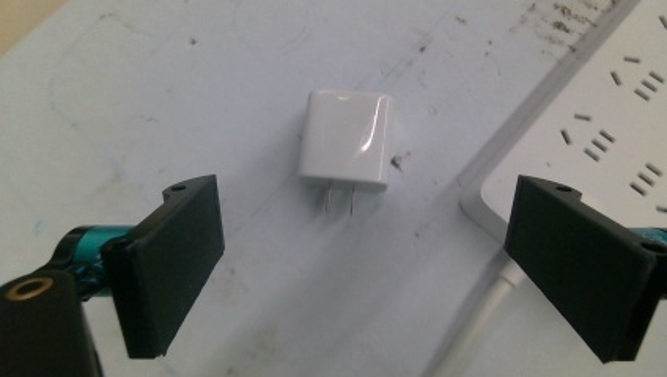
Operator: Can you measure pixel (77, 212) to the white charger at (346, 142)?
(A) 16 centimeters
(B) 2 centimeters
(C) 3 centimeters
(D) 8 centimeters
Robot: A
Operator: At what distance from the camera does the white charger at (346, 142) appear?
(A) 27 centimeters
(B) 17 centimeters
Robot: B
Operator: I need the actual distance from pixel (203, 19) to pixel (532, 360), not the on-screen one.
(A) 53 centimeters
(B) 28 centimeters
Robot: B
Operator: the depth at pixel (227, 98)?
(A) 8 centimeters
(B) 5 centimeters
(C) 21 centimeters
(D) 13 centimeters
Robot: C
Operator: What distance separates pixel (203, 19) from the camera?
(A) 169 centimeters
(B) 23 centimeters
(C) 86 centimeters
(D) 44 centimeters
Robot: B
